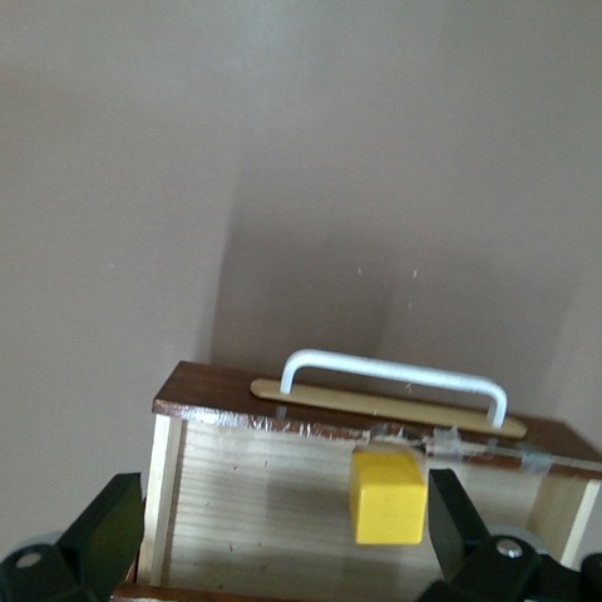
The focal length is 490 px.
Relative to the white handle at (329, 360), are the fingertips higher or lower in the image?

Lower.

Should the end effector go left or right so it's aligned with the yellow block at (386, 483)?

Right.

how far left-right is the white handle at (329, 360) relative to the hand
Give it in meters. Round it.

Right 0.02 meters.

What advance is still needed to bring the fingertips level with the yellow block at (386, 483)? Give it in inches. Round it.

Around 7 inches.

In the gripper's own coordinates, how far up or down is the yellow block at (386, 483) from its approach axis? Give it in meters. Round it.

Down 0.09 meters.

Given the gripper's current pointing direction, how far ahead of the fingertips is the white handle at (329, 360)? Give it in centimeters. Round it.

Around 18 centimeters.

